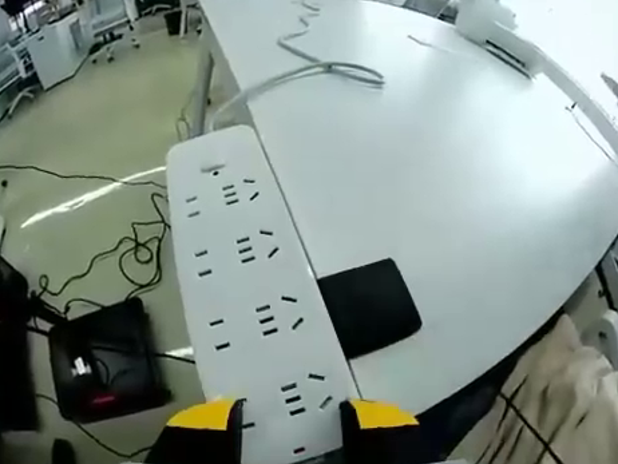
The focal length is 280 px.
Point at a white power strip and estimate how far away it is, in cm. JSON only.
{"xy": [252, 300], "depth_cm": 14.6}
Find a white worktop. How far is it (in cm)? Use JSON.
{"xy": [470, 205], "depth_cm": 20.6}
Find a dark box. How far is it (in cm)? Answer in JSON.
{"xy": [106, 368], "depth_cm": 73.4}
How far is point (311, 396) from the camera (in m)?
0.126
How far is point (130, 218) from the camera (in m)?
1.047
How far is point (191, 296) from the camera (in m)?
0.148
